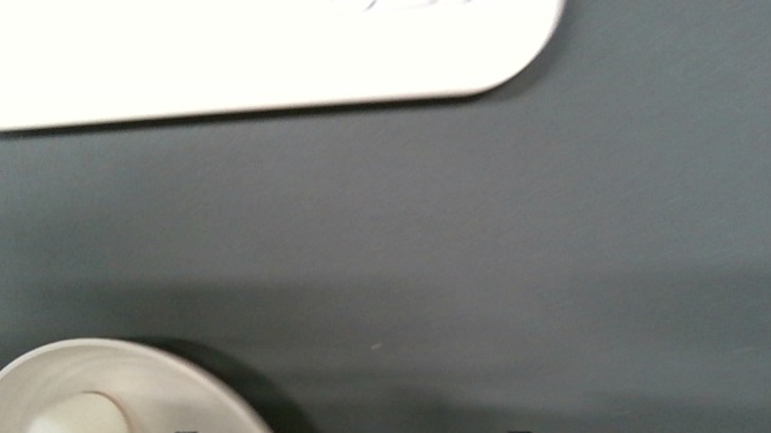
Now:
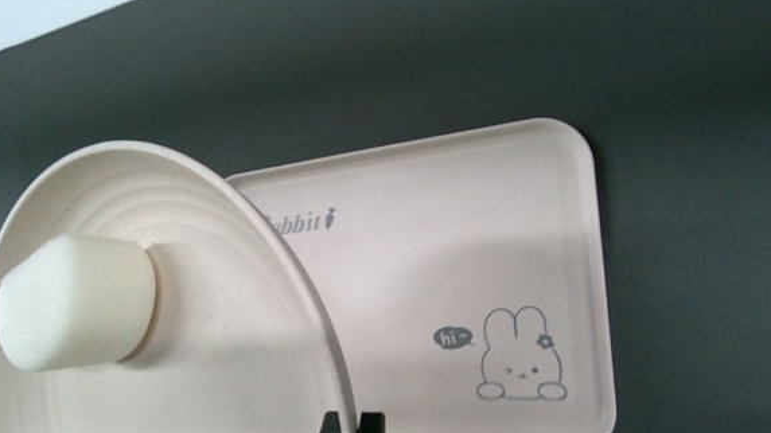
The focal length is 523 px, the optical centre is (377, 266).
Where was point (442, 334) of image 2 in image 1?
out of view
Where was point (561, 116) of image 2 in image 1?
out of view
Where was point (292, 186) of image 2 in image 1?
out of view
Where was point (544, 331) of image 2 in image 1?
out of view
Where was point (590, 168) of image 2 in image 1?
out of view
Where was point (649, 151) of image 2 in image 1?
out of view
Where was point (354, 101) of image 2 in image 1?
out of view
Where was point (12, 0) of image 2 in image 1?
out of view
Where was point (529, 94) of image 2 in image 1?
out of view
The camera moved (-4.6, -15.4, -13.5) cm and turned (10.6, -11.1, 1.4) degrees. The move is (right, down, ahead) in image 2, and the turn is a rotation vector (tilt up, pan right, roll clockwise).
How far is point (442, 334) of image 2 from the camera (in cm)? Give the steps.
Match in image 1: out of view, so can't triangulate
Depth ≈ 37.1 cm
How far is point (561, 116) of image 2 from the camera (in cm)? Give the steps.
Match in image 1: out of view, so can't triangulate
Depth ≈ 34.0 cm
